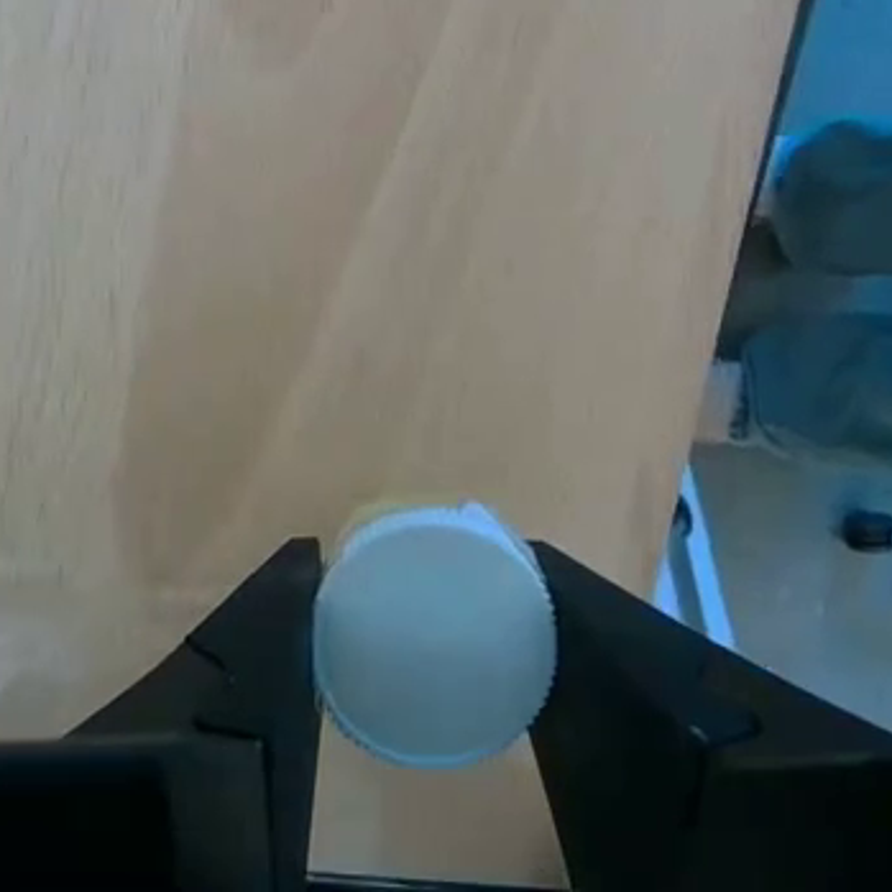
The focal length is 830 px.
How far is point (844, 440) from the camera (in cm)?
95.9
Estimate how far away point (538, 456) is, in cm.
15.4
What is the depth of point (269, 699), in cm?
6.4
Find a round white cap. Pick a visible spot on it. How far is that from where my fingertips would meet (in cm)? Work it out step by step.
Where the fingertips would meet: at (419, 584), depth: about 11.0 cm
Round white cap: at (433, 622), depth: about 8.8 cm
Ahead = object depth - fingertip depth = 8.8 - 11.0 = -2.2 cm
Right of the fingertips: about 0.0 cm
Down from the fingertips: about 0.0 cm
Straight-line distance = sqrt(ahead^2 + right^2 + down^2) = sqrt((-2.2)^2 + 0.0^2 + 0.0^2) = 2.2 cm
